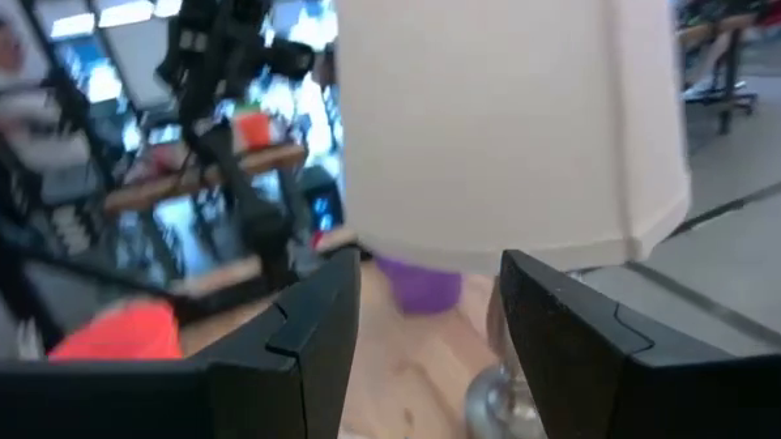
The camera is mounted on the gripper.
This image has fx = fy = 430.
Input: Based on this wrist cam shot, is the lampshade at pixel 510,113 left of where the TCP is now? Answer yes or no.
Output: no
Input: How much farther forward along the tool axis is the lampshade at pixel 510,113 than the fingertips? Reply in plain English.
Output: Close to 11.4 centimetres.
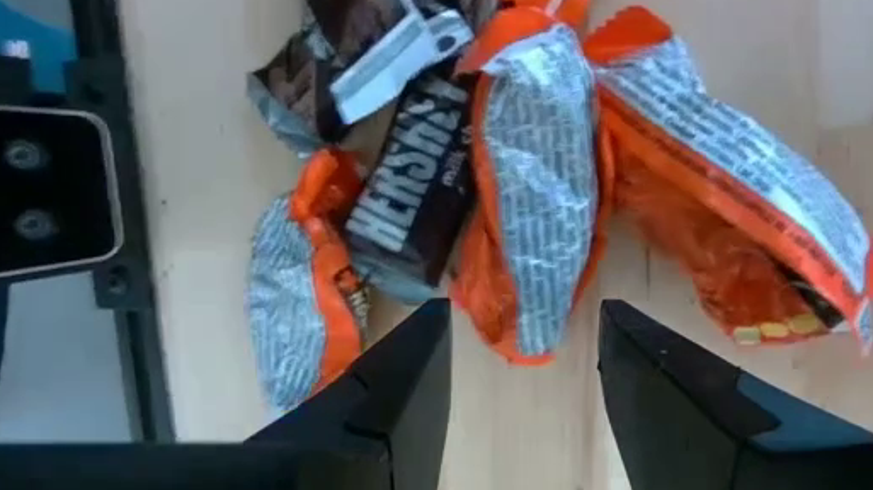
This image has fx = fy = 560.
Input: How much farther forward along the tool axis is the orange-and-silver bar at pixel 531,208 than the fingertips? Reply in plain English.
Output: Close to 0.8 centimetres.
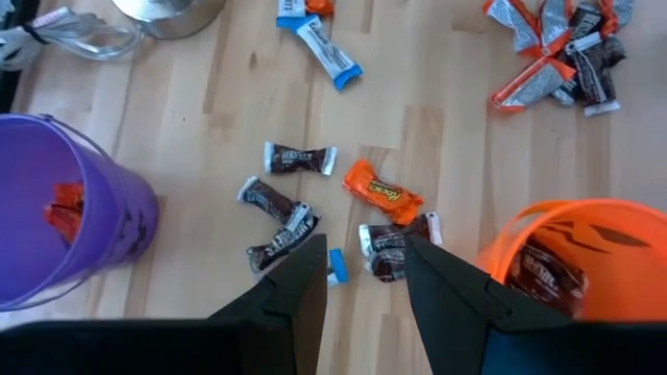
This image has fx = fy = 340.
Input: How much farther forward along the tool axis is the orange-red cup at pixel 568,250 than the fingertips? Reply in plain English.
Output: Close to 17.7 centimetres.
